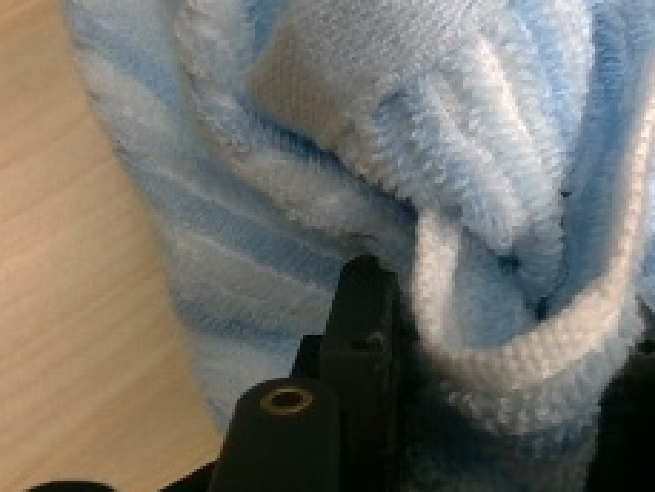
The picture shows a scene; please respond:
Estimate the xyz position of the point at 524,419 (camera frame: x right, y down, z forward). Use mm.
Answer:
(24, 21, 72)

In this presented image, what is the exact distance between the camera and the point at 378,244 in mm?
92

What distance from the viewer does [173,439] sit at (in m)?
0.20

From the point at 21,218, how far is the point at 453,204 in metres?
0.17

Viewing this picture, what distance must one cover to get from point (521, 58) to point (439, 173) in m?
0.02

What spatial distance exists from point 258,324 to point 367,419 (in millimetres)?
39

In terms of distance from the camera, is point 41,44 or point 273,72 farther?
point 41,44

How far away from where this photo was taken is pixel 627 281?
0.237ft

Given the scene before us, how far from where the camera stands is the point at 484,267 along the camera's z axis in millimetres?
83

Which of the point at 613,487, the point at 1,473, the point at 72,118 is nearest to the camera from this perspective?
the point at 613,487

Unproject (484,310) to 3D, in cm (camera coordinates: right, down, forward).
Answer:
(2.1, 0.9, 8.2)

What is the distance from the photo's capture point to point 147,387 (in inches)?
7.86

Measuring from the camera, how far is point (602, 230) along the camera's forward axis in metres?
0.08

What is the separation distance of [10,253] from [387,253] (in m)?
0.15

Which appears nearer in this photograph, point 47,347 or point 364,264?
point 364,264

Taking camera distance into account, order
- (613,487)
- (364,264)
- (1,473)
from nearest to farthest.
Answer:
1. (613,487)
2. (364,264)
3. (1,473)

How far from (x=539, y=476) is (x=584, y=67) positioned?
0.182 ft

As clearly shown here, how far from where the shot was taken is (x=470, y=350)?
2.92 inches

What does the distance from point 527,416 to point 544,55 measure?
0.155ft

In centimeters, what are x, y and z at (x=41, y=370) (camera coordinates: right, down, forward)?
(-8.3, 3.7, 19.6)

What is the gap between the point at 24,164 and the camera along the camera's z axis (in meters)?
0.21

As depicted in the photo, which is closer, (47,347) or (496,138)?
(496,138)

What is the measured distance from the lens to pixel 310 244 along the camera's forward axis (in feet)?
0.33
